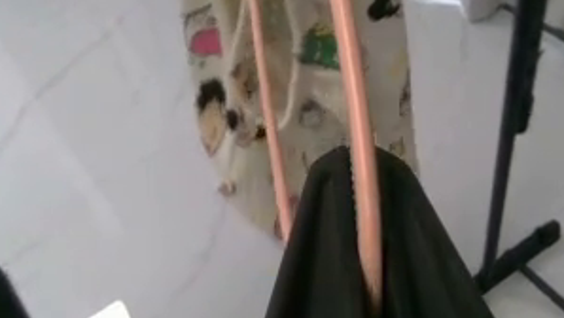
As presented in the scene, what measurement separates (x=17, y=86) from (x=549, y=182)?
5.248ft

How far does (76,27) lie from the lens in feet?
7.02

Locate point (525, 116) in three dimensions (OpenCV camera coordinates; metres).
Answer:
(0.359, -0.063, 0.895)

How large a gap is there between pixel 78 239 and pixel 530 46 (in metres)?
1.15

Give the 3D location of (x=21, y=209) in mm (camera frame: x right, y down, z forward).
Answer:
(-680, 133, 1626)

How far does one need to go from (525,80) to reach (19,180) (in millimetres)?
1367

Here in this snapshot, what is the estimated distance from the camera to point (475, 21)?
179.0 centimetres

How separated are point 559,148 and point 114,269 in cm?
108.9

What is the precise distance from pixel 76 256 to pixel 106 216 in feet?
0.41

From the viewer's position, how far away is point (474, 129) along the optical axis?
152.8 centimetres

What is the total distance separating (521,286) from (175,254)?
2.525 feet

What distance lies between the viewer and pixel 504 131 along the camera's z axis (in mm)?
908

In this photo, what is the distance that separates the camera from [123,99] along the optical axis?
1.85 meters

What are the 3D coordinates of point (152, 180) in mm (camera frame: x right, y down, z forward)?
(-336, 58, 1613)

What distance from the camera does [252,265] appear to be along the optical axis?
138.0 cm

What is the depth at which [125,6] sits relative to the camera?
85.44 inches

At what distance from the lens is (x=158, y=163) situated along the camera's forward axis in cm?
164.7

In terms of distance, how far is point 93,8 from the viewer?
7.219 ft
